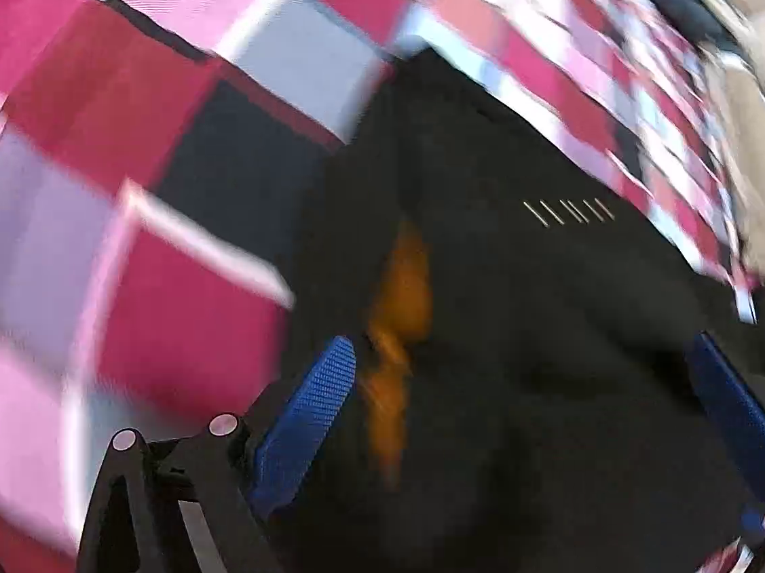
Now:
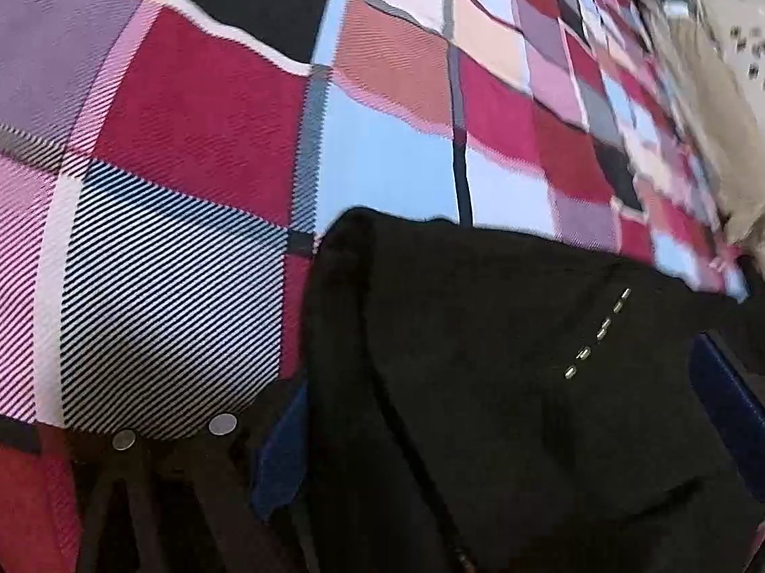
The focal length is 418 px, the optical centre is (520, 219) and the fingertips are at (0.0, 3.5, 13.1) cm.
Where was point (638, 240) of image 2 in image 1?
[637, 197]
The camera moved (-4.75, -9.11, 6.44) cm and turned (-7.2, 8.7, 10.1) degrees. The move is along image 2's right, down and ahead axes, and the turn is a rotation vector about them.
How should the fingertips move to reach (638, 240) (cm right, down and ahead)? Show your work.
In image 1: (637, 197)
Lens distortion: small
With the camera's turn undone = (637, 197) rotated by (7.2, -8.7, -10.1) degrees = (562, 131)
Parallax in y = 131 − 240 = -109 px
Pixels from centre = 131 − 219 = -88 px
Depth = (focal length × move down − pixels from centre × move ahead) ÷ parallax = (418 × (-9.11) − (-88) × 6.44) ÷ (-109) = (-3807.98 − (-566.72)) ÷ (-109) = -3241.26 ÷ (-109) = 29.7 cm
Right of the camera ≈ 8.6 cm
Down from the camera ≈ 1.5 cm
Offset = (right, down, depth) − fingertips = (8.6, 1.5, 29.7) − (0.0, 3.5, 13.1) = (8.6, -2.0, 16.6) cm
Between the fingers? no
